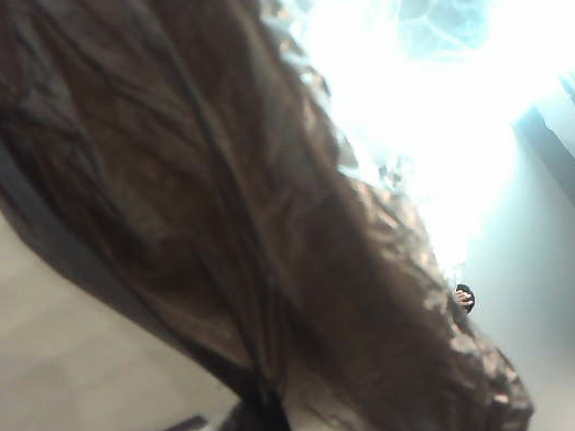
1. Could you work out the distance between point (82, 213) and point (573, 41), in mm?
4019 millimeters
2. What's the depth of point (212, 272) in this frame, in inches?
3.7 inches
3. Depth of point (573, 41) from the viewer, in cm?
336.8 centimeters
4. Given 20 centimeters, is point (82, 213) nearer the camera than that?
yes
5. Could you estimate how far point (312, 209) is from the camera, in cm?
8.7 centimeters
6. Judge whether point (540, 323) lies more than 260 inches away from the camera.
no
